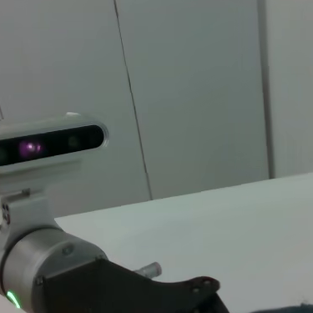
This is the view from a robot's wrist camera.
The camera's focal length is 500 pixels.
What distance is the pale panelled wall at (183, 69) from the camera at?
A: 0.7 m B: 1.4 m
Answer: B
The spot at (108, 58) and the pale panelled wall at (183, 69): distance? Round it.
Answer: 0.2 m
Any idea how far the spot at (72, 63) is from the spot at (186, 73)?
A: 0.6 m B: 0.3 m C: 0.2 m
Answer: B
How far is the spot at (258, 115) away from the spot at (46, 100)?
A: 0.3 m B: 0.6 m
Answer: B
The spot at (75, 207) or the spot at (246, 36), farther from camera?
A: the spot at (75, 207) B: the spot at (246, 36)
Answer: A
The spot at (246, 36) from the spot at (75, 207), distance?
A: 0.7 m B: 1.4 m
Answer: A
